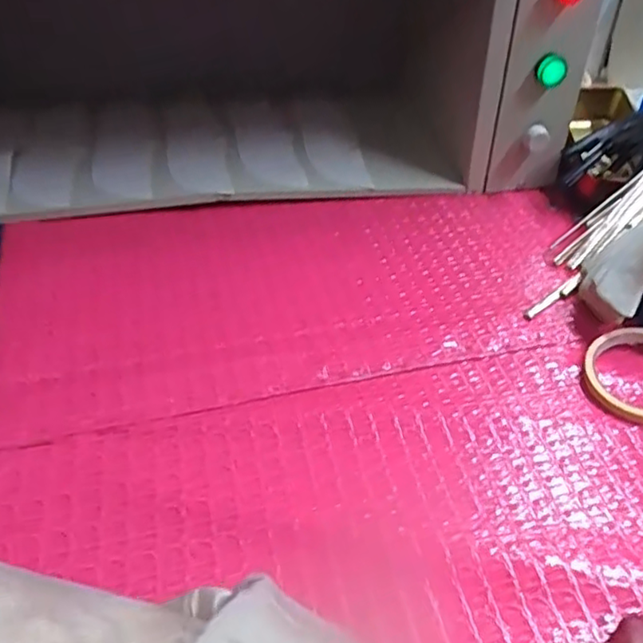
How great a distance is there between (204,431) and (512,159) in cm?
44.3

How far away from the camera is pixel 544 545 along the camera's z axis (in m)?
0.38

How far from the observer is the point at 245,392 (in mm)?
477

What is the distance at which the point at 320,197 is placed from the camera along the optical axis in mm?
705

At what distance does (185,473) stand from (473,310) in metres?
0.28

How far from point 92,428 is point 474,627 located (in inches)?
11.03

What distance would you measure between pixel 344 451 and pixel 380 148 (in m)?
0.73

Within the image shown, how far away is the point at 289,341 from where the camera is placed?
52.3cm

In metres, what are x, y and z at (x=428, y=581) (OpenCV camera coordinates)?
(0.062, 0.150, 0.366)

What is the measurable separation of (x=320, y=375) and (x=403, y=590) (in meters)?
0.18

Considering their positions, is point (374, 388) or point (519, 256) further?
point (519, 256)

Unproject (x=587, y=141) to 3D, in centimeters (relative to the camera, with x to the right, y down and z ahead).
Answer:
(27.8, -18.8, 65.1)

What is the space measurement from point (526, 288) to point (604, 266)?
0.08m

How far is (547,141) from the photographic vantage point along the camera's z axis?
25.69 inches

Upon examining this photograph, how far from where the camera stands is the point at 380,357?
50.4 cm

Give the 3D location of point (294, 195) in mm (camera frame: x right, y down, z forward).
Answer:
(-29, -137, 699)

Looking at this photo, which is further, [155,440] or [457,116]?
[457,116]

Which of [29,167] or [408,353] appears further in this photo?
[29,167]

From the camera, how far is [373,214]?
2.208 ft

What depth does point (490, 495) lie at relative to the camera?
0.41 metres

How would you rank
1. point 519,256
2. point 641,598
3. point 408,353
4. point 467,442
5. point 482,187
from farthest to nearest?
point 482,187, point 519,256, point 408,353, point 467,442, point 641,598

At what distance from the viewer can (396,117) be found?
40.29 inches

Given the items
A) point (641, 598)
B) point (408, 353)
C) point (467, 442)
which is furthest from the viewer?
point (408, 353)
